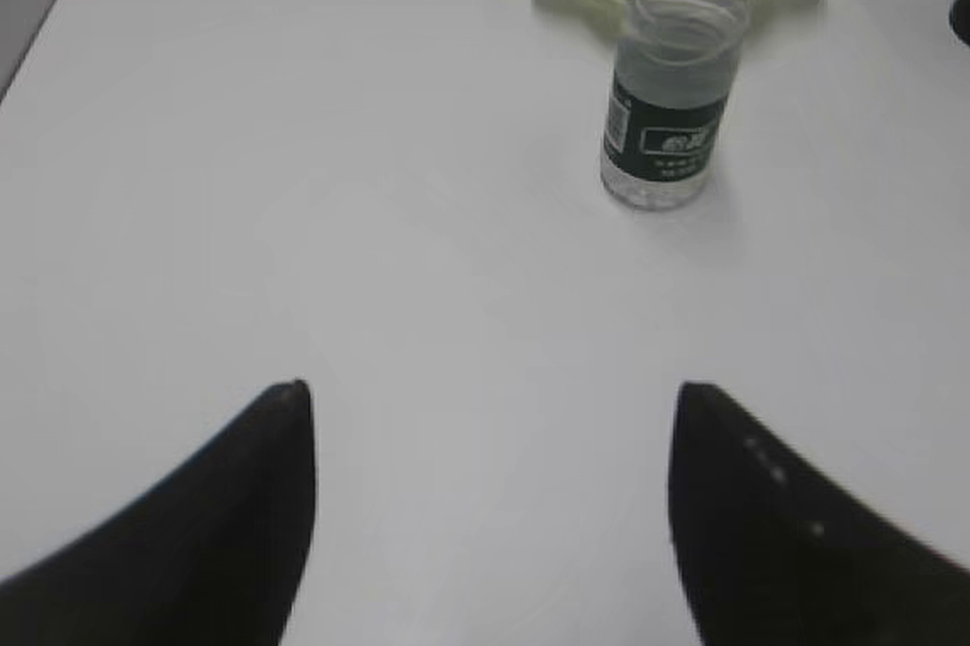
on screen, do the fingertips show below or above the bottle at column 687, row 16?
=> below
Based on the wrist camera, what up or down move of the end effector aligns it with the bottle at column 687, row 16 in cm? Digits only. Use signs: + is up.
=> 2.7
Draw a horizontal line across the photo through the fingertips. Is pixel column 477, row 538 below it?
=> yes
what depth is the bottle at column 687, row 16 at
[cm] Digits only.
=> 36.4
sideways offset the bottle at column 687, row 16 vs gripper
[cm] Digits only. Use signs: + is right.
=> 8.9
